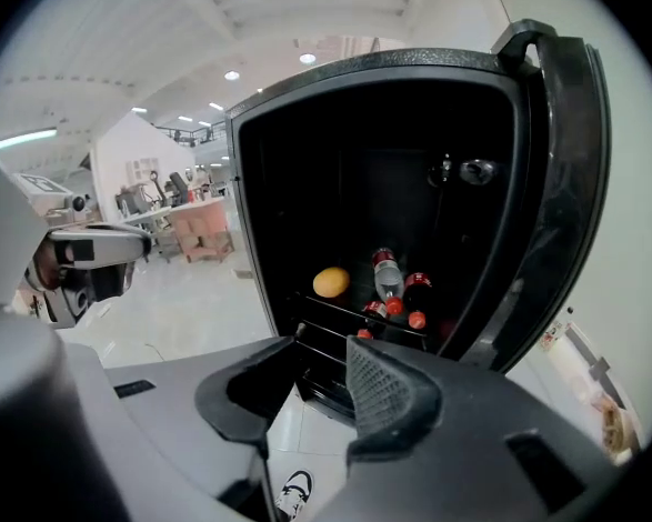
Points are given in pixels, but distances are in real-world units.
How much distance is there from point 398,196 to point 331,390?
742mm

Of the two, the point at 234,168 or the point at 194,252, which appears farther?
the point at 194,252

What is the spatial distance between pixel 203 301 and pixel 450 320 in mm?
1915

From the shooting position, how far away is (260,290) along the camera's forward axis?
35.1cm

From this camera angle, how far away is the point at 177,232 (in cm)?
179.9

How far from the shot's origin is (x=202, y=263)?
203.1 cm

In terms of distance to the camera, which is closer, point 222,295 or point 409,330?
point 409,330

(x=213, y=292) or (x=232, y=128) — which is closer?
(x=232, y=128)

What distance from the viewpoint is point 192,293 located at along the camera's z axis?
1531mm

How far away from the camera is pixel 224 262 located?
205.9 centimetres

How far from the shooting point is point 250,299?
1.53 m

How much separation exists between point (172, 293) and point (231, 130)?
7.079ft

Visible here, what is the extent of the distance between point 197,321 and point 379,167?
1748 millimetres

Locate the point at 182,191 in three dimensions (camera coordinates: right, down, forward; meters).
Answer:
(-2.191, -1.046, 1.958)

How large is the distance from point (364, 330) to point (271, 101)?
0.44 metres

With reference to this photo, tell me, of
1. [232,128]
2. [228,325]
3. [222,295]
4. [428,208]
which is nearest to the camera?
[232,128]

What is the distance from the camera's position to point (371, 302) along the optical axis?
39.2 cm

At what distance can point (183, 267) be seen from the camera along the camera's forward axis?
194.6 cm

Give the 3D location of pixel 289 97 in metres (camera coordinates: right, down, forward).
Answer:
(-0.041, -0.191, 0.144)

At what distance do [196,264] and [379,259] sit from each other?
2519 mm

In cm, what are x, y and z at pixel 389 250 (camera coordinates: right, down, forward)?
(18.7, -3.0, 48.1)

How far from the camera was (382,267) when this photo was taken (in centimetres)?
39.9

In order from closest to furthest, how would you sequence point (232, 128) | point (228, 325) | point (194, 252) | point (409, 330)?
point (232, 128), point (409, 330), point (228, 325), point (194, 252)
